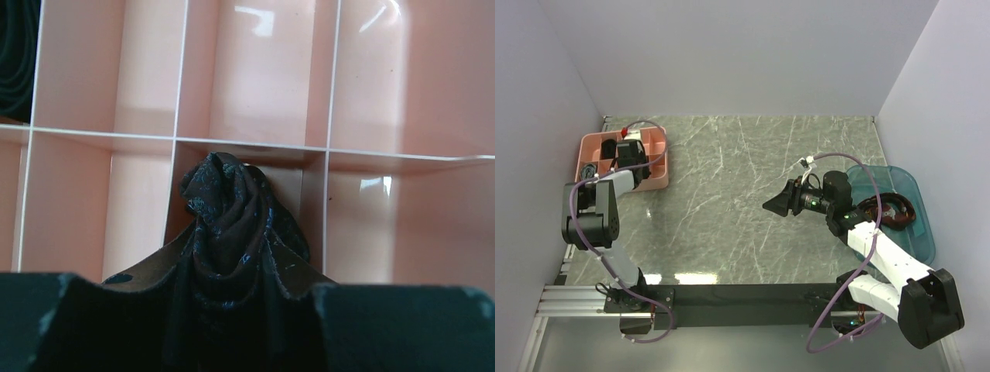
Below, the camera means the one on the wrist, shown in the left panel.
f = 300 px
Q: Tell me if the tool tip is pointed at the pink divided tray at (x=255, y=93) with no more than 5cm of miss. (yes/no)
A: Yes
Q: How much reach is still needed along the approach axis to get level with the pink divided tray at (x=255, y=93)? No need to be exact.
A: 8cm
